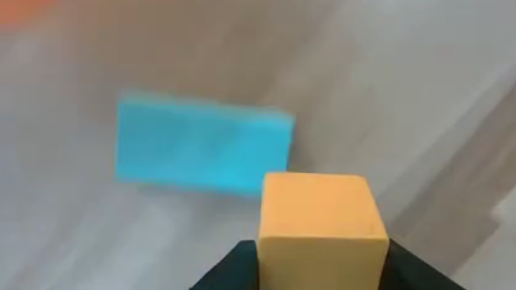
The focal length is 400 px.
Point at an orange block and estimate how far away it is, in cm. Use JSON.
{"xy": [322, 249], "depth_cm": 9.0}
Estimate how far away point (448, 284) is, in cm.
7.9
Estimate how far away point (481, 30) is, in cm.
15.2
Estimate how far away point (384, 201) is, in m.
0.170
